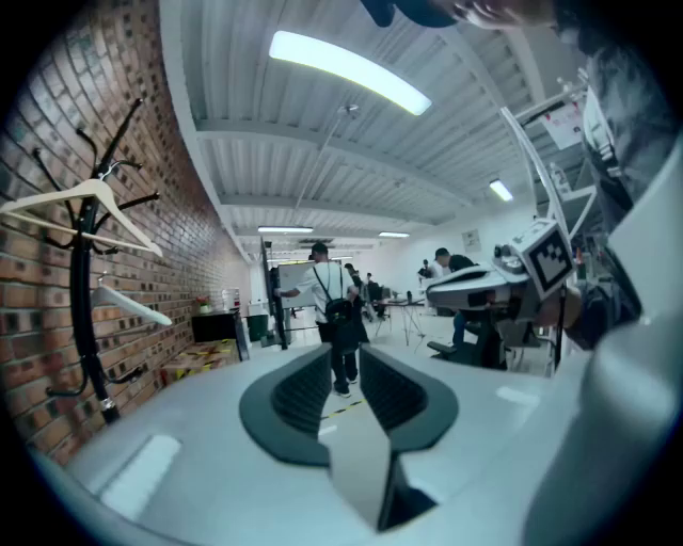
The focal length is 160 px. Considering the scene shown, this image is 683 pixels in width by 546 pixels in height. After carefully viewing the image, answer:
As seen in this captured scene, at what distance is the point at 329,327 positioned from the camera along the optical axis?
61.52 inches

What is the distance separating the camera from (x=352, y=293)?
1615 millimetres

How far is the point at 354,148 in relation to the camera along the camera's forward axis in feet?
5.731

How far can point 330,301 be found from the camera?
1.504 meters

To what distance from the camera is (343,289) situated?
1580mm

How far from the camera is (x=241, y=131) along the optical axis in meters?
1.131

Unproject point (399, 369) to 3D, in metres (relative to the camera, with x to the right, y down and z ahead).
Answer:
(0.026, 0.046, 0.066)

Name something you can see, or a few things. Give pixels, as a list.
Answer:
- wooden hanger [93,188]
- rack [83,310]

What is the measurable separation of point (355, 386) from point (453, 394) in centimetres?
205.4

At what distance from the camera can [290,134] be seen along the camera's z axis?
1.365 m

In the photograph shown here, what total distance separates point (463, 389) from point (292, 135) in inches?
80.95

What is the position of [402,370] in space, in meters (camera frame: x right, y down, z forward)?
(0.027, 0.046, 0.065)

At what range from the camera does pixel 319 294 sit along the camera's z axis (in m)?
1.543
